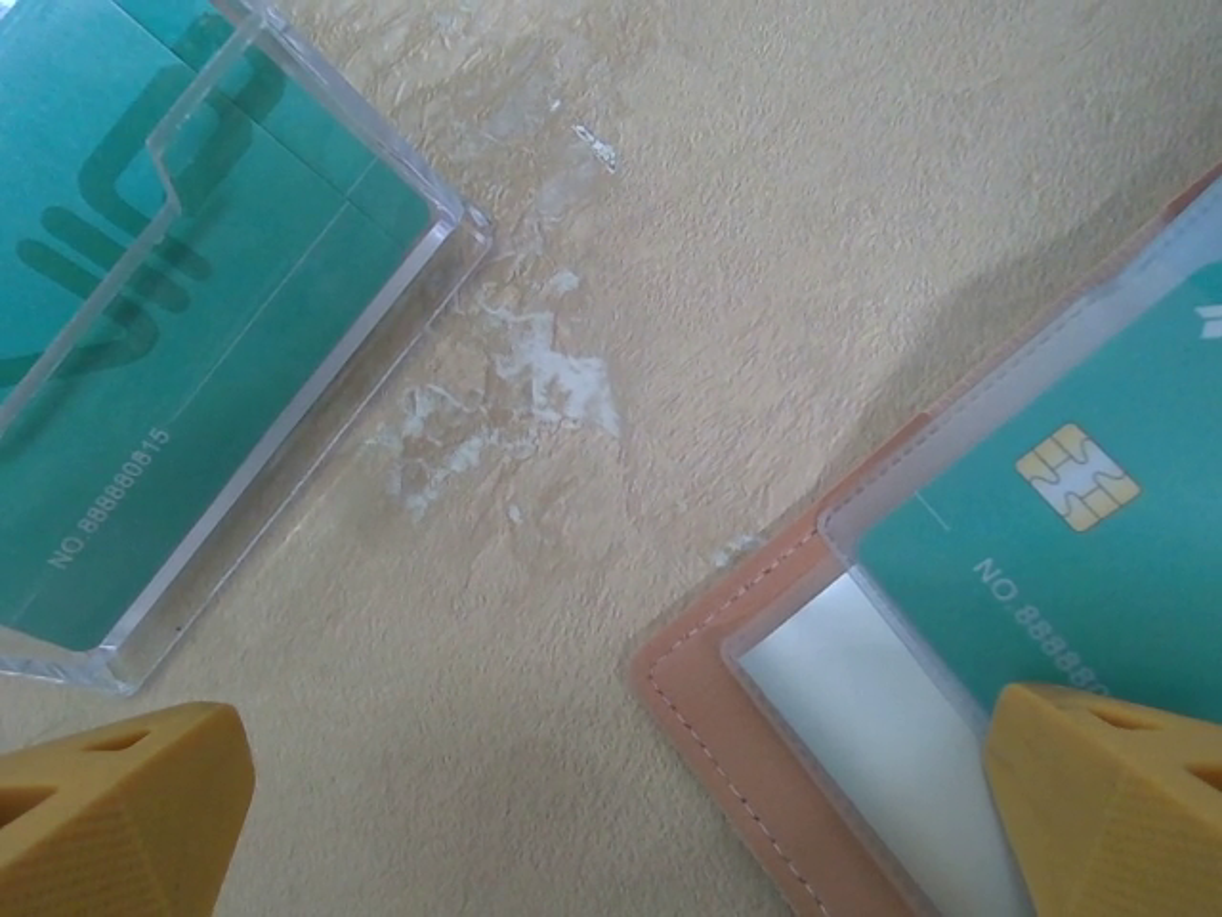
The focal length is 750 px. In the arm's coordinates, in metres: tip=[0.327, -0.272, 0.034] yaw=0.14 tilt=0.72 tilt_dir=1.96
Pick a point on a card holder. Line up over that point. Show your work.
Card holder: at (737, 765)
Going straight down, the gripper lands at: (634, 712)
Offset right in the picture ≈ 0.015 m
Offset up in the picture ≈ -0.007 m
Picture right, in the arm's axes = (cos(yaw), sin(yaw)) = (cos(0.14), sin(0.14)) = (0.990, 0.140)
Picture up, in the arm's axes = (-sin(yaw), cos(yaw)) = (-0.140, 0.990)
Move = offset right · picture right + offset up · picture up = 0.015 · (0.990, 0.140) + (-0.007) · (-0.140, 0.990) = (0.016, -0.005) m
New position = tip + move = (0.327, -0.272) + (0.016, -0.005) = (0.343, -0.277) m
Length of the move = √(0.016² + (-0.005)²) = 0.017 m
Lined up already (within 0.02 m)? 0.017 < 0.02, so yes
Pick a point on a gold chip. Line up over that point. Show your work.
Gold chip: at (1079, 478)
Going straight down, the gripper lands at: (634, 712)
Offset right in the picture ≈ 0.058 m
Offset up in the picture ≈ 0.030 m
Picture right, in the arm's axes = (cos(yaw), sin(yaw)) = (cos(0.14), sin(0.14)) = (0.990, 0.140)
Picture up, in the arm's axes = (-sin(yaw), cos(yaw)) = (-0.140, 0.990)
Move = offset right · picture right + offset up · picture up = 0.058 · (0.990, 0.140) + 0.030 · (-0.140, 0.990) = (0.053, 0.038) m
New position = tip + move = (0.327, -0.272) + (0.053, 0.038) = (0.380, -0.234) m
Length of the move = √(0.053² + 0.038²) = 0.065 m
Lined up already (within 0.02 m)? 0.065 ≥ 0.02, so no
